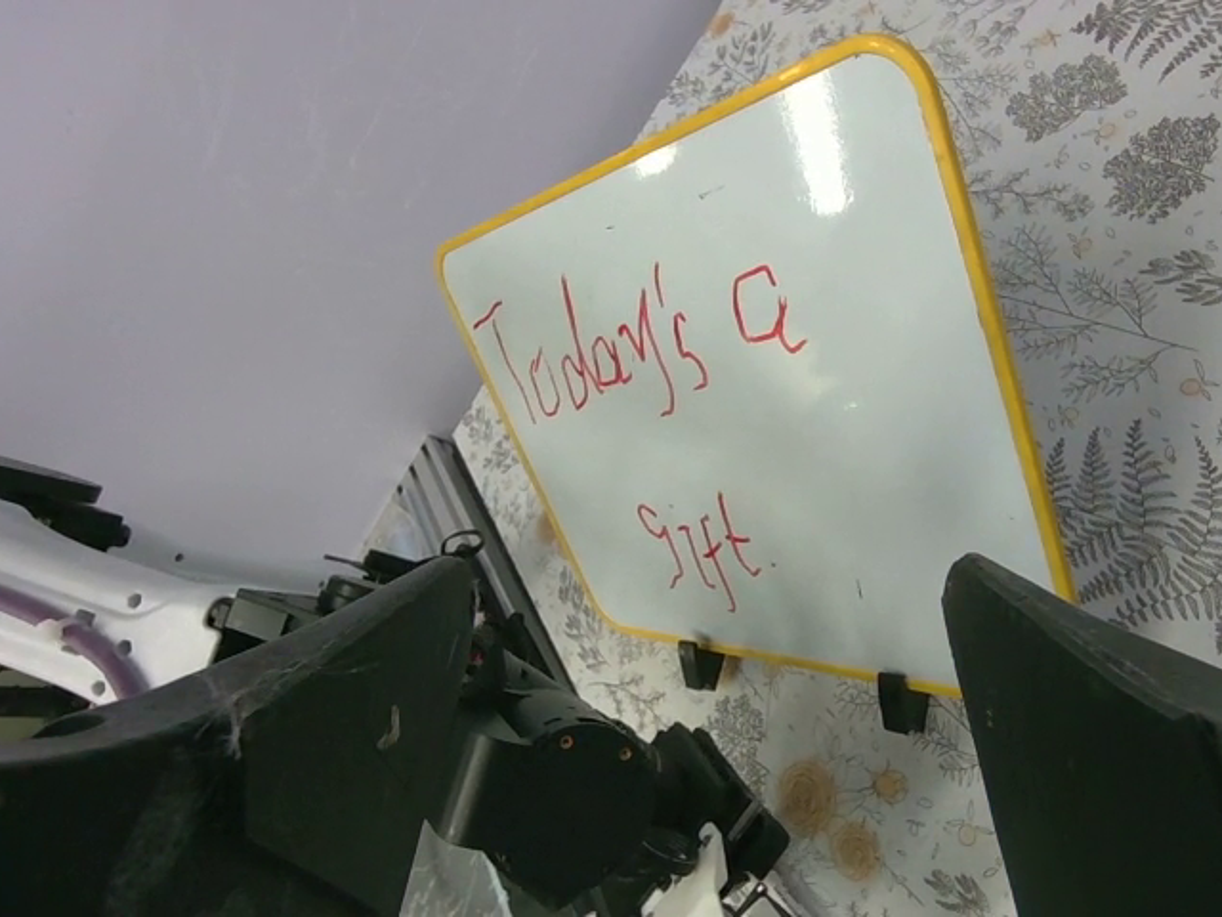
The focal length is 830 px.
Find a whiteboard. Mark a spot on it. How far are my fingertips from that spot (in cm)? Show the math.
Where the fingertips would meet: at (708, 569), depth ≈ 14.9 cm
Whiteboard: at (724, 310), depth ≈ 36.5 cm
Forward = object depth - fingertip depth = 36.5 - 14.9 = 21.6 cm
Right of the fingertips ≈ 0.6 cm
Down from the fingertips ≈ -8.8 cm
Total distance = √(forward² + right² + down²) = √(21.6² + 0.6² + (-8.8)²) = 23.3 cm
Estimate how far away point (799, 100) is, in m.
0.292
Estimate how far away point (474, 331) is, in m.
0.512
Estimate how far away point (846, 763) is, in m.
0.447
